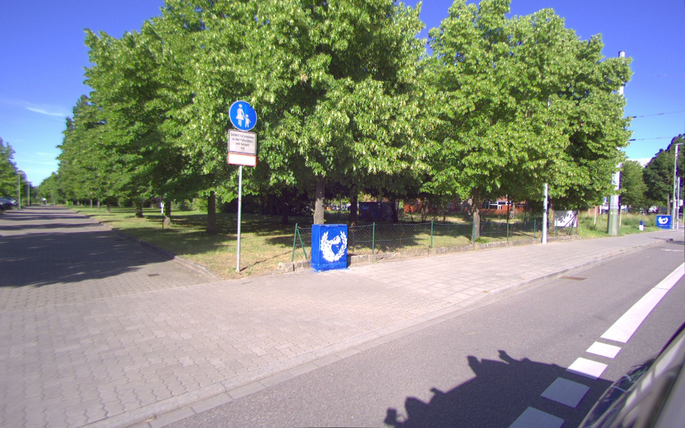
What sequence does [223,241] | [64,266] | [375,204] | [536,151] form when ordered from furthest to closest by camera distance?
[375,204]
[223,241]
[536,151]
[64,266]

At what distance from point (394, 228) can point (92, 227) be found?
16.3 metres

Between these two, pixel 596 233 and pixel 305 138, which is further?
pixel 596 233

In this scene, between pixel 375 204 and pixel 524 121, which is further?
pixel 375 204

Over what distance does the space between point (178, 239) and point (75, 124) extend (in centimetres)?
1698

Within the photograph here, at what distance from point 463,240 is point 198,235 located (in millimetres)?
10501

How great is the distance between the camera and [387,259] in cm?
947

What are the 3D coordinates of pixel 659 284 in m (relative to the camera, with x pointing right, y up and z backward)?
(6.90, -1.55, -7.59)

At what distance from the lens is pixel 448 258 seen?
32.7ft

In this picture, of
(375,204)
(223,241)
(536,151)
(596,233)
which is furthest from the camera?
(375,204)

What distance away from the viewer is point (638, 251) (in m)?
14.2

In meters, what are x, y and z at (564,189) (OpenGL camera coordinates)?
(10.45, 0.91, -16.30)

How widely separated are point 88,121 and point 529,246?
26.7 metres

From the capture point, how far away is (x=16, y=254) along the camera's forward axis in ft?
29.1

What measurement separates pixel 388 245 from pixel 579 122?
11192 millimetres

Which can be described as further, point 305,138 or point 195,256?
point 195,256

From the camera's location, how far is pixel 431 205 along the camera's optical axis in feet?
82.9

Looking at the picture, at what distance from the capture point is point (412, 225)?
22835 millimetres

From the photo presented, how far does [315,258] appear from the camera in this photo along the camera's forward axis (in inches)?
310

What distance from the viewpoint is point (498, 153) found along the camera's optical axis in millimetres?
11607

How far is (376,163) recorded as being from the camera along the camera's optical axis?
732 cm

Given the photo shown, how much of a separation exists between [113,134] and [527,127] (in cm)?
1434

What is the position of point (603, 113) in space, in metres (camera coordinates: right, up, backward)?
(11.82, 4.12, -15.74)
